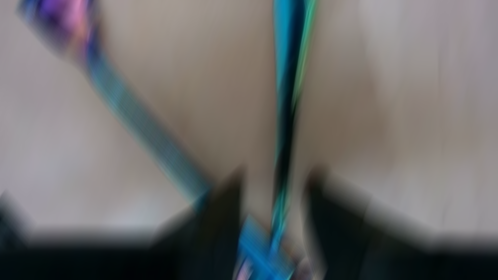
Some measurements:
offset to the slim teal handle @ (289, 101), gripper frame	0.003 meters to the right, then 0.038 meters up, then 0.010 meters back
